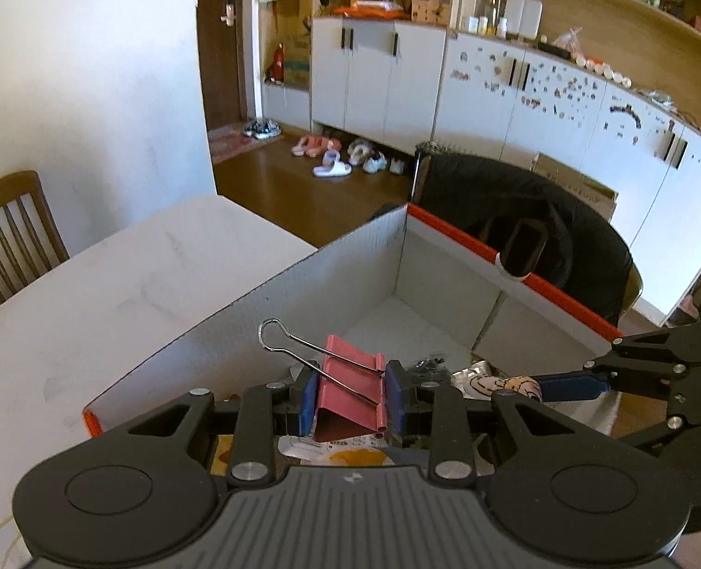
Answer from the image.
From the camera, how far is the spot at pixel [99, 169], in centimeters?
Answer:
82.2 centimeters
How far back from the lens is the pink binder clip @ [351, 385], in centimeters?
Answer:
14.5 centimeters
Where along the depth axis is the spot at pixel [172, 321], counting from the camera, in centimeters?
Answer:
31.5 centimeters
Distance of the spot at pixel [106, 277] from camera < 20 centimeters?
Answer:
no
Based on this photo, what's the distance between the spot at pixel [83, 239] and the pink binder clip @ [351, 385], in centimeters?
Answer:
116.6 centimeters
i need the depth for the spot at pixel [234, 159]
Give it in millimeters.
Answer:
2277 millimeters
